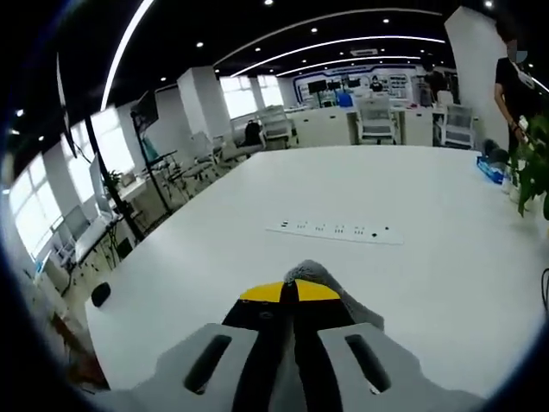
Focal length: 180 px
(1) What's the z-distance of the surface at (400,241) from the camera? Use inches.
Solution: 11.0 inches
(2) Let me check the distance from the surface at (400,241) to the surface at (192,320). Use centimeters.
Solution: 40.7 centimeters
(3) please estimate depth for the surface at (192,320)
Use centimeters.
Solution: 25.5 centimeters
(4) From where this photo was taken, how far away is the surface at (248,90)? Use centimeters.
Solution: 503.4 centimeters
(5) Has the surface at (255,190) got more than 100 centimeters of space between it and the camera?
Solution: No
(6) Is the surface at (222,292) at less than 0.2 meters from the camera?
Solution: No
